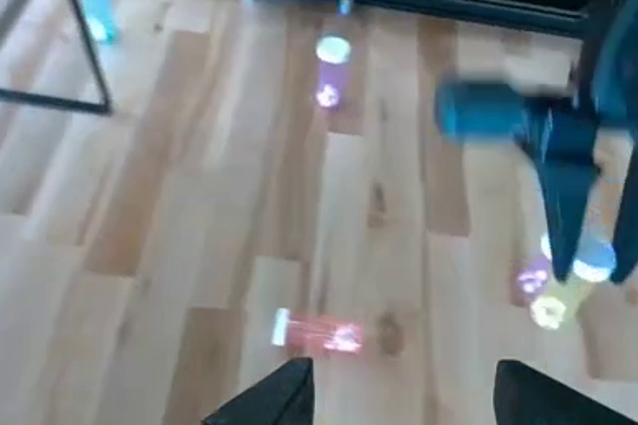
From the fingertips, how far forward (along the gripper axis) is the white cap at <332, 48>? 16 inches.
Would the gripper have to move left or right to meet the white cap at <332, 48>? Left.
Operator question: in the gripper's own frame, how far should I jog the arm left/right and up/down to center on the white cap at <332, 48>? Left 2 inches, up 4 inches.
